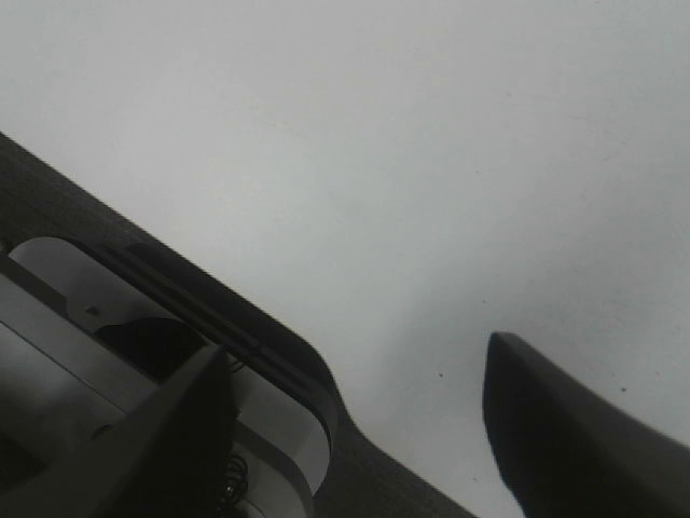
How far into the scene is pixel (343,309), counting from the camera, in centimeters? 28.2
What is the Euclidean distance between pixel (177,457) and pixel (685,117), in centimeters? 27.9
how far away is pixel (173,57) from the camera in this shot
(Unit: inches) 11.6
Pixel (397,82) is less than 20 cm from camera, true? No
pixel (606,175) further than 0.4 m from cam No
